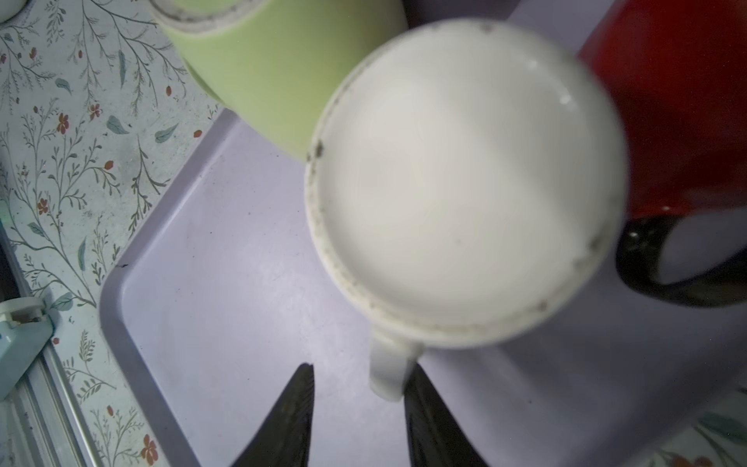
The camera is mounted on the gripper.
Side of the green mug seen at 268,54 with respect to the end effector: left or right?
left
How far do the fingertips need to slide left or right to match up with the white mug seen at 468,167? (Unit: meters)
right: 0.021 m
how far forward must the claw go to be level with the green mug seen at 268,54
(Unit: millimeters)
19 mm
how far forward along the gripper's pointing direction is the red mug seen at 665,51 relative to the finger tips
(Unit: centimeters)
1.6 cm
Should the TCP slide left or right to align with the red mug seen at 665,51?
right
